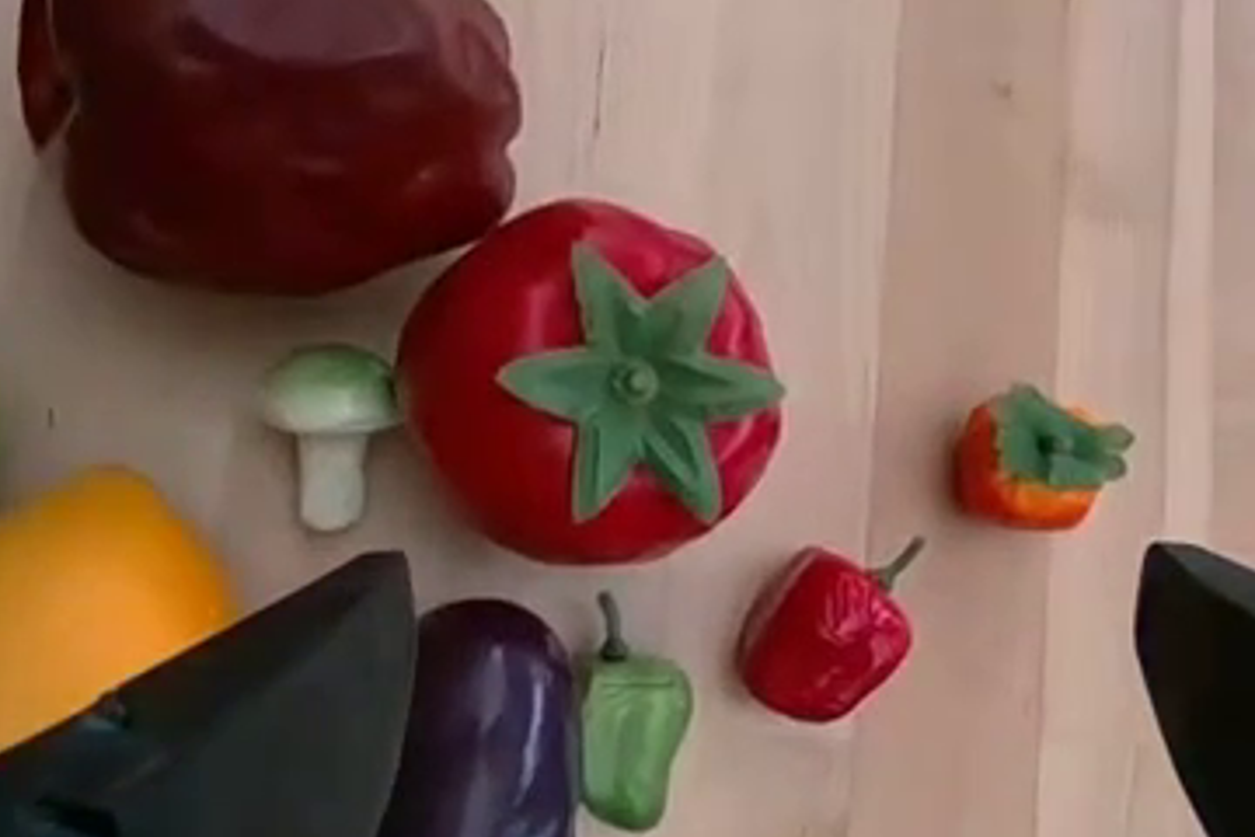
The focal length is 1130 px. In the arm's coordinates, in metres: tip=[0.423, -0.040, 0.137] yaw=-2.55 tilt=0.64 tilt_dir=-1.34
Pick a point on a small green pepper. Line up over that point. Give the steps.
Small green pepper: pixel (629, 737)
Going straight down, the gripper lands at: (563, 658)
Error right in the image ≈ 0.016 m
Error up in the image ≈ -0.014 m
Image right, in the arm's axes = (cos(yaw), sin(yaw)) = (cos(-2.55), sin(-2.55)) = (-0.830, -0.558)
Image up, in the arm's axes = (-sin(yaw), cos(yaw)) = (0.558, -0.830)
Move = error right × image right + error up × image up = 0.016 × (-0.830, -0.558) + (-0.014) × (0.558, -0.830) = (-0.021, 0.003) m
Target = tip + move = (0.423, -0.040) + (-0.021, 0.003) = (0.402, -0.037) m
Distance to move = √((-0.021)² + 0.003²) = 0.021 m
Lined up to begin with (within 0.02 m)? 0.021 ≥ 0.02, so no
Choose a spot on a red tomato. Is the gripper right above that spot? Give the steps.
Red tomato: pixel (590, 378)
Going straight down, the gripper lands at: (563, 658)
Error right in the image ≈ -0.002 m
Error up in the image ≈ 0.044 m
Image right, in the arm's axes = (cos(yaw), sin(yaw)) = (cos(-2.55), sin(-2.55)) = (-0.830, -0.558)
Image up, in the arm's axes = (-sin(yaw), cos(yaw)) = (0.558, -0.830)
Move = error right × image right + error up × image up = -0.002 × (-0.830, -0.558) + 0.044 × (0.558, -0.830) = (0.026, -0.035) m
Target = tip + move = (0.423, -0.040) + (0.026, -0.035) = (0.449, -0.075) m
Distance to move = √(0.026² + (-0.035)²) = 0.044 m
Lined up (within 0.02 m)? 0.044 ≥ 0.02, so no
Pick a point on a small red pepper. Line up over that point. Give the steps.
Small red pepper: pixel (827, 632)
Going straight down, the gripper lands at: (563, 658)
Error right in the image ≈ 0.057 m
Error up in the image ≈ 0.006 m
Image right, in the arm's axes = (cos(yaw), sin(yaw)) = (cos(-2.55), sin(-2.55)) = (-0.830, -0.558)
Image up, in the arm's axes = (-sin(yaw), cos(yaw)) = (0.558, -0.830)
Move = error right × image right + error up × image up = 0.057 × (-0.830, -0.558) + 0.006 × (0.558, -0.830) = (-0.044, -0.037) m
Target = tip + move = (0.423, -0.040) + (-0.044, -0.037) = (0.379, -0.077) m
Distance to move = √((-0.044)² + (-0.037)²) = 0.057 m
Lined up to begin with (within 0.02 m)? 0.057 ≥ 0.02, so no
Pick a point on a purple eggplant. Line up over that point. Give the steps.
Purple eggplant: pixel (468, 828)
Going straight down, the gripper lands at: (563, 658)
Error right in the image ≈ -0.017 m
Error up in the image ≈ -0.029 m
Image right, in the arm's axes = (cos(yaw), sin(yaw)) = (cos(-2.55), sin(-2.55)) = (-0.830, -0.558)
Image up, in the arm's axes = (-sin(yaw), cos(yaw)) = (0.558, -0.830)
Move = error right × image right + error up × image up = -0.017 × (-0.830, -0.558) + (-0.029) × (0.558, -0.830) = (-0.002, 0.034) m
Target = tip + move = (0.423, -0.040) + (-0.002, 0.034) = (0.421, -0.006) m
Distance to move = √((-0.002)² + 0.034²) = 0.034 m
Lined up to begin with (within 0.02 m)? 0.034 ≥ 0.02, so no
